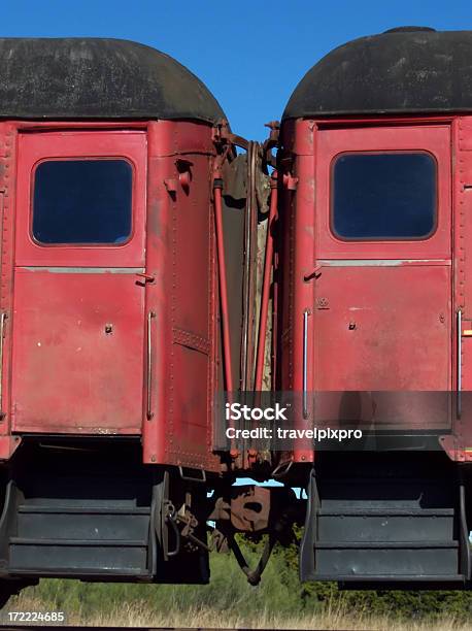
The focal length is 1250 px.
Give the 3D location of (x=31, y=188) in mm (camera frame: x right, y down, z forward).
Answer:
(-1456, -906, 8906)

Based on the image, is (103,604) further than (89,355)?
Yes

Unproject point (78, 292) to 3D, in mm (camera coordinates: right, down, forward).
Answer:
(-1092, -161, 8695)

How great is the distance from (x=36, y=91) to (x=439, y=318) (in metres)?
3.26

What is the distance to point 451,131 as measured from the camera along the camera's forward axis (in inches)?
341

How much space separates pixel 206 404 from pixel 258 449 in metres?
0.49

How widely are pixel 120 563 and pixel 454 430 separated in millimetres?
2430

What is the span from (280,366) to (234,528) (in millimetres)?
1291

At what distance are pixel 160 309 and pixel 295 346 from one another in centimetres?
96

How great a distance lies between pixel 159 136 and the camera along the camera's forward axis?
8.79 metres

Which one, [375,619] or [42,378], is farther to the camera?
[375,619]

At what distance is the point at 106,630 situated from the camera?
9836mm

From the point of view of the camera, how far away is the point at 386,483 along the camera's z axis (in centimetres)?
871

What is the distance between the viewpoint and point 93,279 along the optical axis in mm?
8711

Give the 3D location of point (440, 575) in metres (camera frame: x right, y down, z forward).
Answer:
(1.35, 1.72, 8.27)

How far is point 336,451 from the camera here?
28.0 ft

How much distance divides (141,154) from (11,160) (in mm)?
931

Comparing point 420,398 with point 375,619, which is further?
point 375,619

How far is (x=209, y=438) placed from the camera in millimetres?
9125

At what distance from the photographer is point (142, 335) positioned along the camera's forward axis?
8.59m

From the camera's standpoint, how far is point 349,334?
860cm
